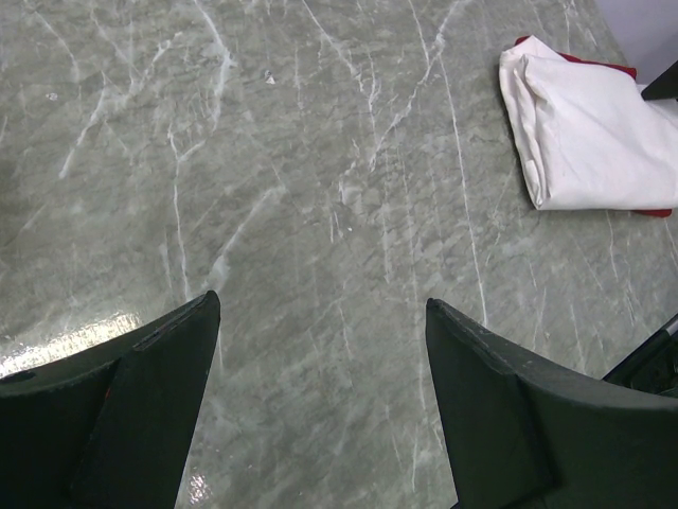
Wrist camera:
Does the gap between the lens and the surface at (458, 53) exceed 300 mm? yes
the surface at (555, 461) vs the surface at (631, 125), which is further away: the surface at (631, 125)
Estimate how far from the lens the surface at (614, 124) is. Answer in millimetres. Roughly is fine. about 492 mm
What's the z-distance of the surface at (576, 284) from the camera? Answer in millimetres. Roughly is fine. about 476 mm
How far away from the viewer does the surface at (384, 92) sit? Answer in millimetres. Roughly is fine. about 438 mm
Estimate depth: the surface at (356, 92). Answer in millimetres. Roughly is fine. about 424 mm
